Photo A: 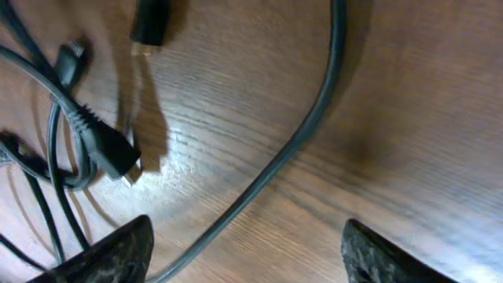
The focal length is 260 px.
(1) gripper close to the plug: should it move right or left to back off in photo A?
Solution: right
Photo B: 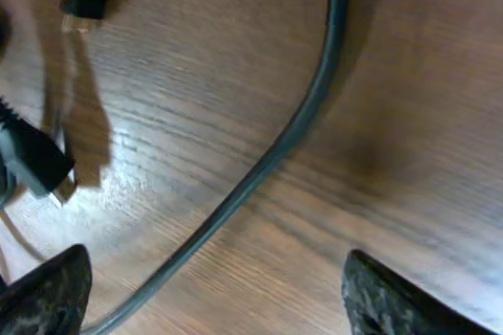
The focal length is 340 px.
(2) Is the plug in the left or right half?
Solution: left
